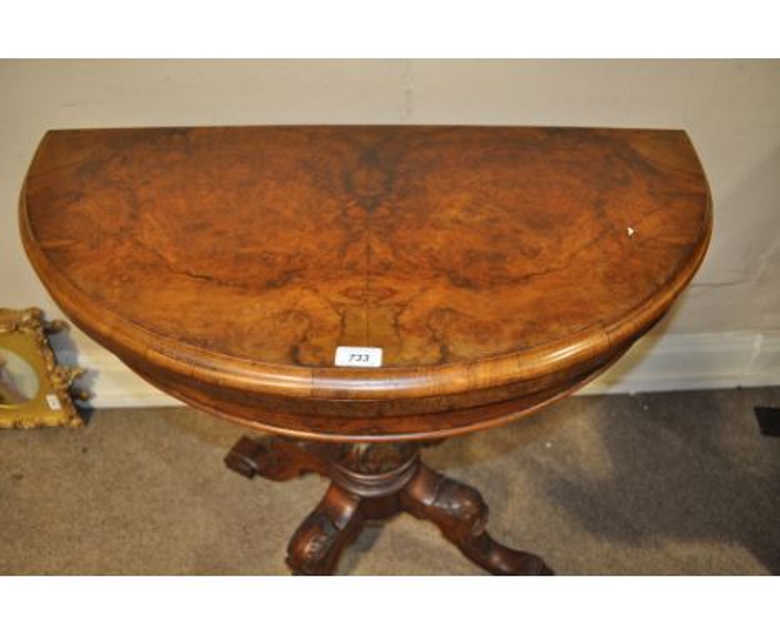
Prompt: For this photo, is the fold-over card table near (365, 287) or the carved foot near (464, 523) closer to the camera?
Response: the fold-over card table

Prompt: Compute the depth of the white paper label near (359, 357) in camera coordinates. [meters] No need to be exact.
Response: 1.2 m

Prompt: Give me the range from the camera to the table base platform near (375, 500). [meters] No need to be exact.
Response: 1.8 m

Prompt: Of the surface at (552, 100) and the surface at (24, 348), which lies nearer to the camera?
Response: the surface at (552, 100)

